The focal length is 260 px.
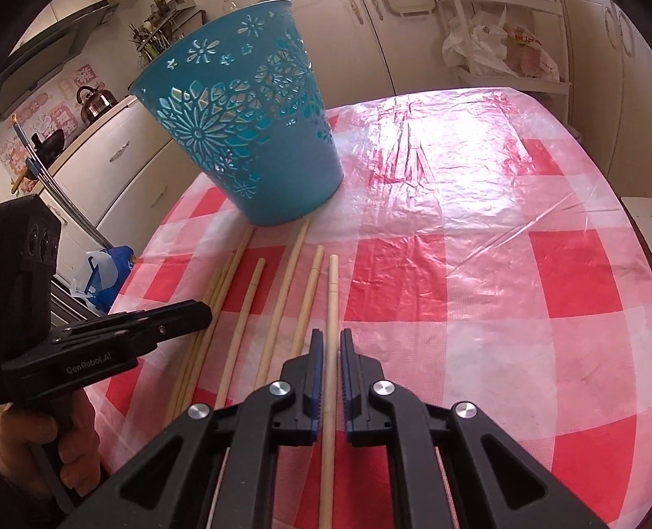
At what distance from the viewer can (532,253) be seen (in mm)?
115

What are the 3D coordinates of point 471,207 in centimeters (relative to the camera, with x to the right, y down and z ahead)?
(9.5, -3.8, 15.0)

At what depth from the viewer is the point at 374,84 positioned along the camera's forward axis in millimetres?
842

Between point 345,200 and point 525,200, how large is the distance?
13.5 centimetres

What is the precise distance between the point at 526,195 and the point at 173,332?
0.251 m

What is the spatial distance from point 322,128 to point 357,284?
0.390 ft

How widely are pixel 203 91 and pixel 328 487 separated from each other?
0.695 ft

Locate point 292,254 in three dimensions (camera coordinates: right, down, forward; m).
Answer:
(-0.023, -0.007, 0.184)

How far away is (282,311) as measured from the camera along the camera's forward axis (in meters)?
0.158

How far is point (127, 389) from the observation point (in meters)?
0.163

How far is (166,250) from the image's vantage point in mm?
269

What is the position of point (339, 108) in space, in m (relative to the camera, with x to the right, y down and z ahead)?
(0.018, -0.228, 0.332)

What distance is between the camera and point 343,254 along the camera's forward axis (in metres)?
0.168

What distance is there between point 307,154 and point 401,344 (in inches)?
5.49

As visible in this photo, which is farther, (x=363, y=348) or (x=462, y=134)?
(x=462, y=134)

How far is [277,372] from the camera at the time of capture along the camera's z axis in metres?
0.133

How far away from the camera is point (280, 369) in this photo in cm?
13.4

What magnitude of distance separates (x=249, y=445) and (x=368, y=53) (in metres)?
1.087

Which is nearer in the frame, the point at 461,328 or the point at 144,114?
the point at 461,328

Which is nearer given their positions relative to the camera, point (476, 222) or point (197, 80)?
point (197, 80)

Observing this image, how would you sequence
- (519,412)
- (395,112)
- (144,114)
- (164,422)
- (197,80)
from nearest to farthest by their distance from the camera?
(519,412) → (197,80) → (164,422) → (395,112) → (144,114)

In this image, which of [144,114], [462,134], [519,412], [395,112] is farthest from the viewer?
[144,114]

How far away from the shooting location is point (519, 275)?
112 millimetres
